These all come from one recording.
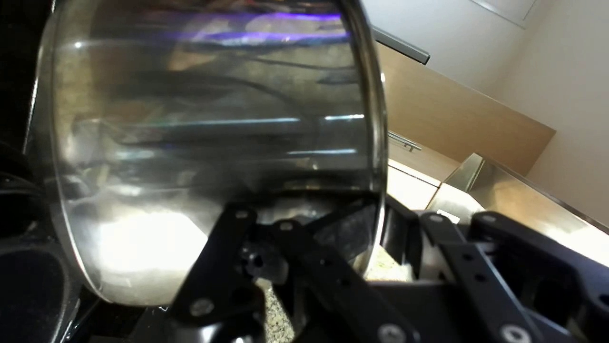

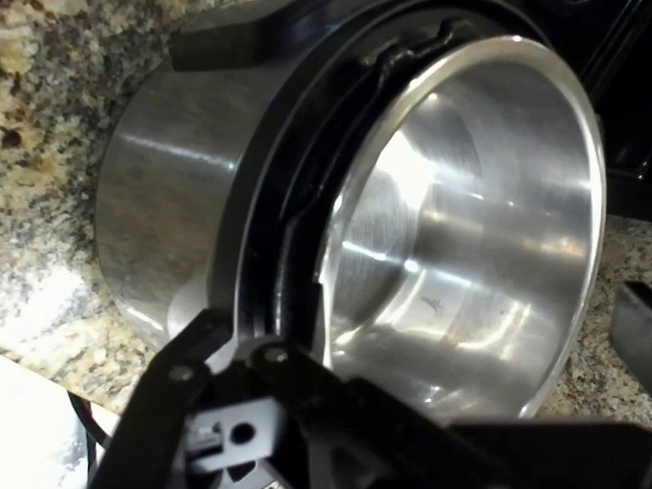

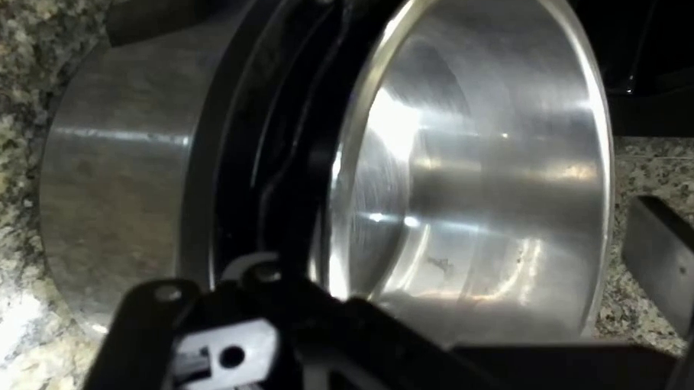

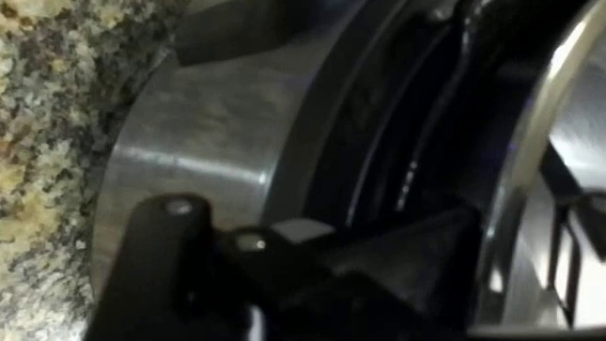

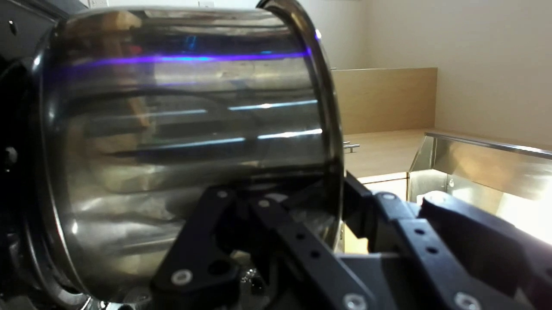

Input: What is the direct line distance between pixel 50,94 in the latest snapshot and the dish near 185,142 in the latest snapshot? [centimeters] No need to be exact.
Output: Roughly 5 cm in a straight line.
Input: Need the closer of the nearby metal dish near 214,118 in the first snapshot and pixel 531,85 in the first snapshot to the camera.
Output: It's the nearby metal dish near 214,118 in the first snapshot.
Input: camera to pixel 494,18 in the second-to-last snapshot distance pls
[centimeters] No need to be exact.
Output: 15 cm from the camera.
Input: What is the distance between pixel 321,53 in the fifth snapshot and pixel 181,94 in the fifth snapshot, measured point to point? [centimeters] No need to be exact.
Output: About 7 cm.
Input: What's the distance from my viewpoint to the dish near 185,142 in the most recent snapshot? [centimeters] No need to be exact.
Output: Somewhere near 13 cm.
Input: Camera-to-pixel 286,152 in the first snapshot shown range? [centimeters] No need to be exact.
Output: Maybe 14 cm.
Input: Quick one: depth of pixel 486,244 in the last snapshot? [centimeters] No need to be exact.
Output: Looks like 10 cm.
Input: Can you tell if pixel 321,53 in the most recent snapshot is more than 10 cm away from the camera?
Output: Yes
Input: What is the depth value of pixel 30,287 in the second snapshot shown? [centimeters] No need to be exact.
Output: Roughly 32 cm from the viewpoint.
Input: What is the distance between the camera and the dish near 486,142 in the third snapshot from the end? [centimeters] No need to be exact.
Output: I'd estimate 30 cm.
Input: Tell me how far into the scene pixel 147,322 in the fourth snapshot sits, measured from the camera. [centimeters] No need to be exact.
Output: Approximately 10 cm.
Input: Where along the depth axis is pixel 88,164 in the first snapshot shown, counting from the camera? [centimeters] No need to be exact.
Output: 13 cm from the camera.
